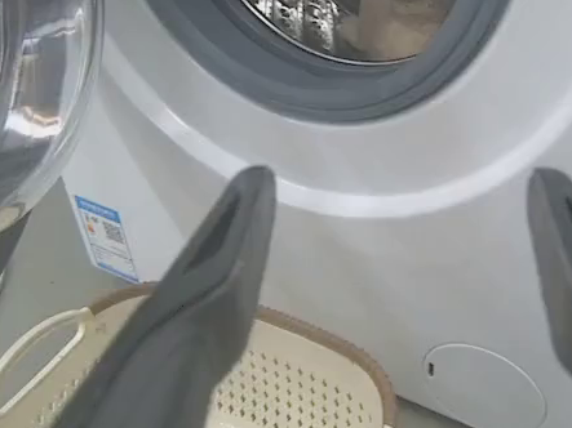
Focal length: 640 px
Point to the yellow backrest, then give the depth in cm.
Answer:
I'd need a view that shows the yellow backrest, and this one doesn't.
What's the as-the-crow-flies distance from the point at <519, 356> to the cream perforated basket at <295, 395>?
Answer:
21.1 cm
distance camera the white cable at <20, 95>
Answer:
No white cable in view, so I can't say.
